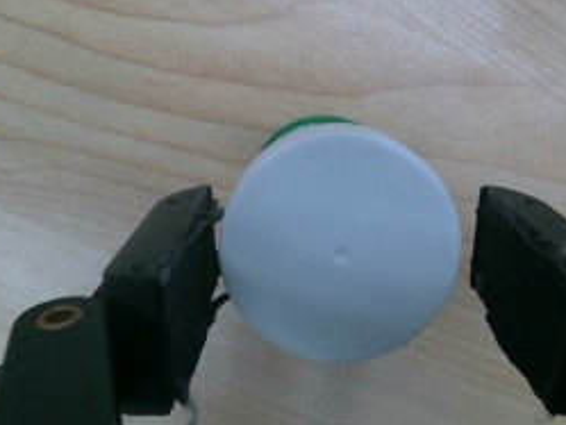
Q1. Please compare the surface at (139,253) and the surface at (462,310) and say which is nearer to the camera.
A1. the surface at (139,253)

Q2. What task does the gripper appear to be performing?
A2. The gripper appears to be positioned around a round-topped container in order to grasp it.

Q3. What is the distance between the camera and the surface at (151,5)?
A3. 123 mm

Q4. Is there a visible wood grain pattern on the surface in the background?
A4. Yes, there is.

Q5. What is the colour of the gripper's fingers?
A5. Black

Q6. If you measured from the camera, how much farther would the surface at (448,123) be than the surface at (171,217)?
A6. 44 mm

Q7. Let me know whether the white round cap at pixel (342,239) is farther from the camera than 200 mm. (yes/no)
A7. no

